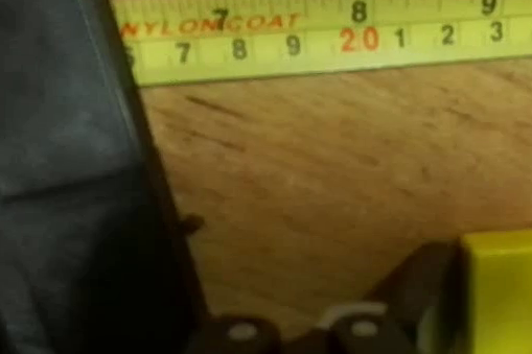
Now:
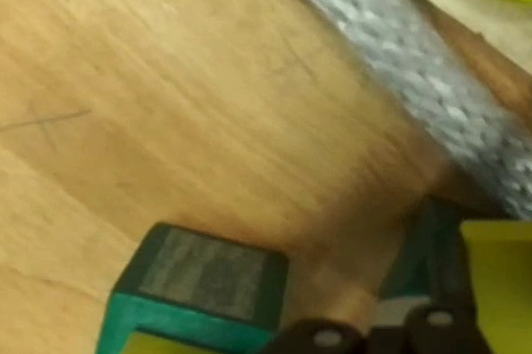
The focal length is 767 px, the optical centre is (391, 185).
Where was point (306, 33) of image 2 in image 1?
out of view
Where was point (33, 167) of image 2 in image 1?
out of view
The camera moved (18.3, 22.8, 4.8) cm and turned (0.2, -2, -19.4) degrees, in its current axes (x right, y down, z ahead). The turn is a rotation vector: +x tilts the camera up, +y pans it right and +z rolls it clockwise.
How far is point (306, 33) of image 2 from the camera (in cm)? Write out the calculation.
In image 1: out of view, so can't triangulate
Depth by eye: about 18.4 cm
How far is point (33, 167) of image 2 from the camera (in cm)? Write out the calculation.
In image 1: out of view, so can't triangulate
Depth by eye: about 19.2 cm
